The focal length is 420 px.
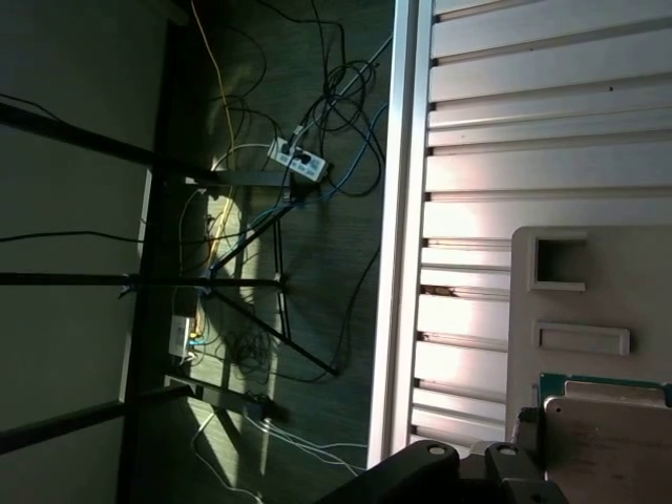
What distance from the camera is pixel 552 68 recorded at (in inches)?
12.44

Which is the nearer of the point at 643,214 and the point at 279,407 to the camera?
the point at 643,214

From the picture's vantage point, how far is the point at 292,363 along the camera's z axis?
1207mm

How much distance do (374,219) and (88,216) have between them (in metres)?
0.893

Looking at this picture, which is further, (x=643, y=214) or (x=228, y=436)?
(x=228, y=436)

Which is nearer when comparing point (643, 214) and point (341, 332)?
point (643, 214)

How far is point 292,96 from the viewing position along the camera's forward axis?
1.268 meters

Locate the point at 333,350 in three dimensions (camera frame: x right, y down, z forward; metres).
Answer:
(-0.006, 0.258, 1.167)

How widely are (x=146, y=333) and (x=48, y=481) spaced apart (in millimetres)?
514

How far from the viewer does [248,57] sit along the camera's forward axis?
1.338 m

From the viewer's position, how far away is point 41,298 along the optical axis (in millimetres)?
1197

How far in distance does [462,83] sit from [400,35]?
6.8 centimetres

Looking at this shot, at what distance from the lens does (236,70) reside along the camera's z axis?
1.350m

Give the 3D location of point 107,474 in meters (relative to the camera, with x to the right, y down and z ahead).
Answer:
(-0.795, 0.754, 1.434)

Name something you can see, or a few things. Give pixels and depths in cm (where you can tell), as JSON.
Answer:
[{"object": "cpu", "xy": [614, 440], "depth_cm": 13.1}, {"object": "white power strip", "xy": [297, 160], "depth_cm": 122.8}, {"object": "tray", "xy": [630, 306]}]

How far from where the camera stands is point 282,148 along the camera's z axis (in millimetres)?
1258

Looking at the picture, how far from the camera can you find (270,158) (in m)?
1.280

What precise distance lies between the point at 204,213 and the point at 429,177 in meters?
1.191
